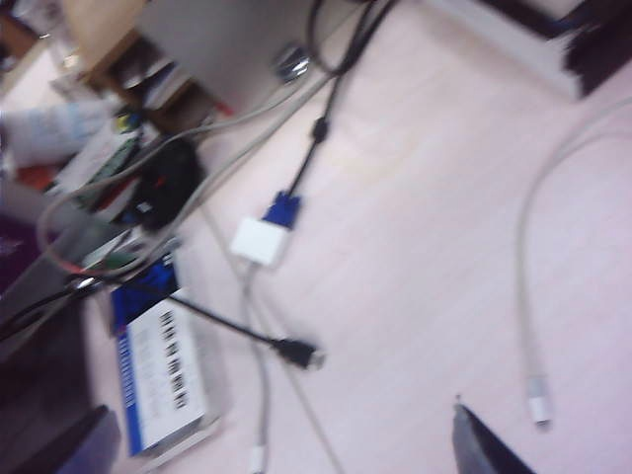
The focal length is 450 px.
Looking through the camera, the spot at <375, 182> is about 42.0 centimeters away.
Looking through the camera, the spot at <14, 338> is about 57.4 centimeters away.
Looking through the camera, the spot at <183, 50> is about 45.4 centimeters away.
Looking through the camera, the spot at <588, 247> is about 31.4 centimeters away.
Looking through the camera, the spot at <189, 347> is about 43.4 centimeters away.
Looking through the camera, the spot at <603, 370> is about 28.5 centimeters away.
